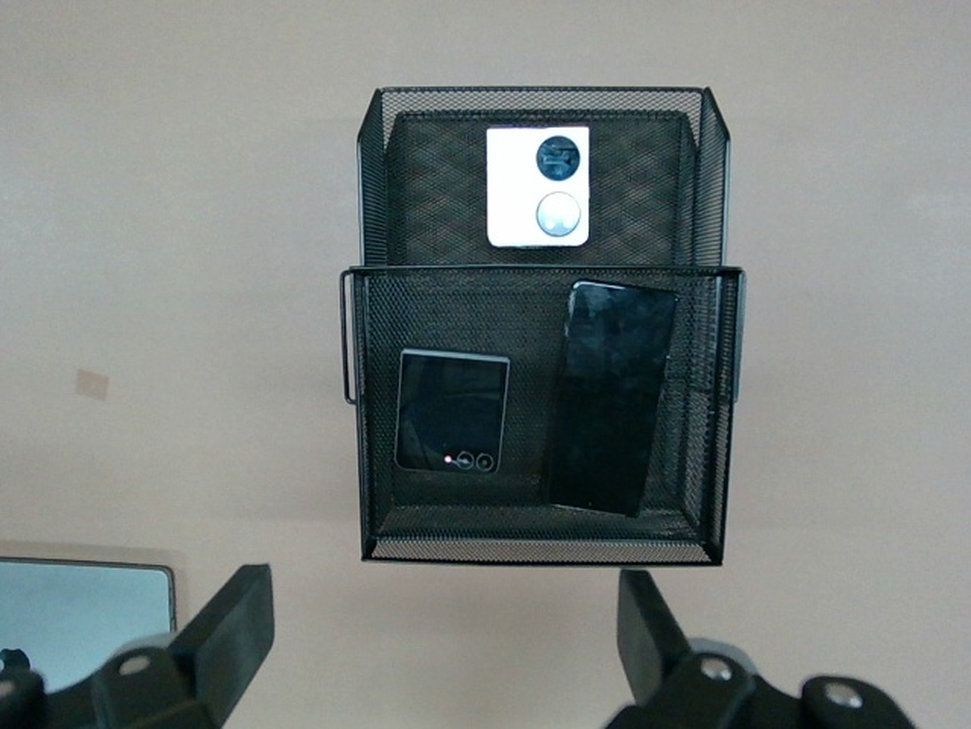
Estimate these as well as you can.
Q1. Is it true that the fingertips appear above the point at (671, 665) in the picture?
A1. yes

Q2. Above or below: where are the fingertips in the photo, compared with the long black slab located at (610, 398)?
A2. below

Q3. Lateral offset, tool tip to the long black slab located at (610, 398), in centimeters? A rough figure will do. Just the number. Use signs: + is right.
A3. 10

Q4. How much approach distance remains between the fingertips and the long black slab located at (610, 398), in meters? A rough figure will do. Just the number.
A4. 0.24

